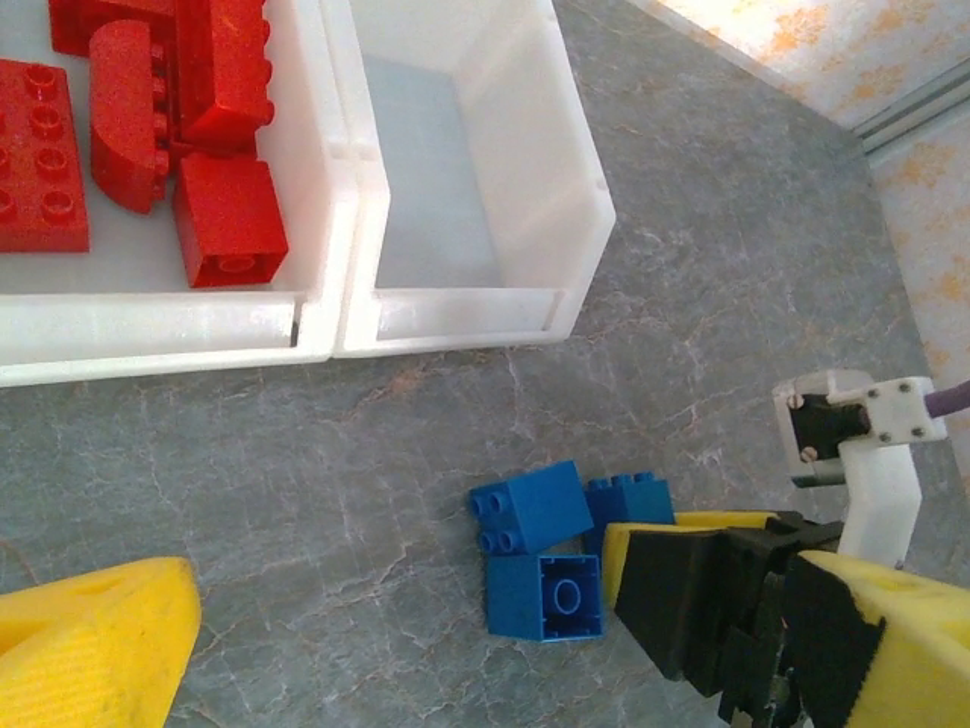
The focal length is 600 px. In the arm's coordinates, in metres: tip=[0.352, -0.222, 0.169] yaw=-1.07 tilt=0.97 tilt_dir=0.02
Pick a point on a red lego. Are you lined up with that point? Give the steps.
Red lego: at (41, 188)
Spot straight below the gripper: (250, 591)
Gap right in the image ≈ -0.089 m
Gap up in the image ≈ 0.126 m
Image right, in the arm's axes = (cos(yaw), sin(yaw)) = (cos(-1.07), sin(-1.07)) = (0.480, -0.877)
Image up, in the arm's axes = (-sin(yaw), cos(yaw)) = (0.877, 0.480)
Move = gap right · image right + gap up · image up = -0.089 · (0.480, -0.877) + 0.126 · (0.877, 0.480) = (0.068, 0.139) m
Goal = tip + move = (0.352, -0.222) + (0.068, 0.139) = (0.420, -0.083) m
Length of the move = √(0.068² + 0.139²) = 0.155 m
Lined up (within 0.02 m)? 0.155 ≥ 0.02, so no
